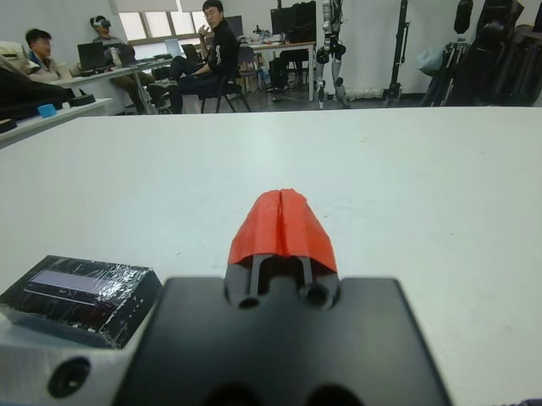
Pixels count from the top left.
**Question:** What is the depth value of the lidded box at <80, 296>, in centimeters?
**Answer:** 17.9 cm, roughly.

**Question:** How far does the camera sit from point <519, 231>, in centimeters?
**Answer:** 22.4 cm.

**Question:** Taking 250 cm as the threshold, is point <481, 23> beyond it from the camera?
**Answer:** no

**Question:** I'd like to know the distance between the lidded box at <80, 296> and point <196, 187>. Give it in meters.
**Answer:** About 0.200 m apart.

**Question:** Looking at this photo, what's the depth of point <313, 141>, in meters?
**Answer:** I'd say 0.456 m.

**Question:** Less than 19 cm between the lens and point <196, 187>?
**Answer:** no

